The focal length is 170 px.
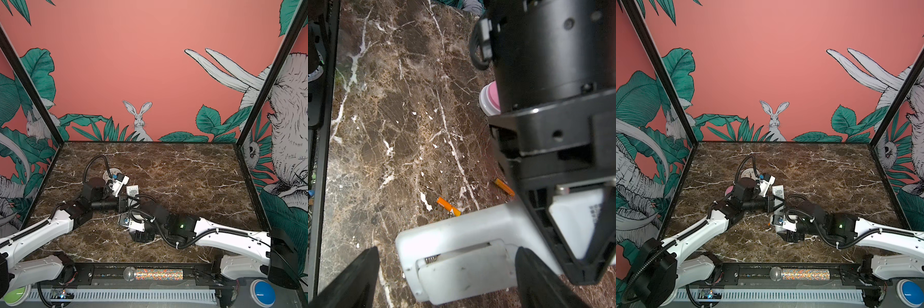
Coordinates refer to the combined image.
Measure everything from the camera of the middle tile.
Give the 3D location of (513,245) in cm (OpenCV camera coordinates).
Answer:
(3.1, 5.3, 10.9)

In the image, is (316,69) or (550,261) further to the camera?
(316,69)

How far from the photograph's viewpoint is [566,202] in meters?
0.105

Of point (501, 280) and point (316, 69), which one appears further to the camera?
point (316, 69)

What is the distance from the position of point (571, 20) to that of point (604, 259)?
0.112m

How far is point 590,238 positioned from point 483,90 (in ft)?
1.088

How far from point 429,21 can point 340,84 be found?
10.50 inches

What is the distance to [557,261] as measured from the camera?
4.08 inches

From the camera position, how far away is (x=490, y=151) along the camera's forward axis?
35.5 centimetres

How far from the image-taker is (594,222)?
104 millimetres

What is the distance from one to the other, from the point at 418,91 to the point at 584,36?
0.305 metres

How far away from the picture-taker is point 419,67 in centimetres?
35.7

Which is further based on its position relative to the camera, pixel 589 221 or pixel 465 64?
pixel 465 64

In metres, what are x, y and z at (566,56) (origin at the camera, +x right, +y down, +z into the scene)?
(0.039, -0.035, 0.072)

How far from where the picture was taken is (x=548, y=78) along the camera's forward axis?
74mm

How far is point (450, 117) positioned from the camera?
0.344 m

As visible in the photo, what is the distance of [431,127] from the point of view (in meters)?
0.319
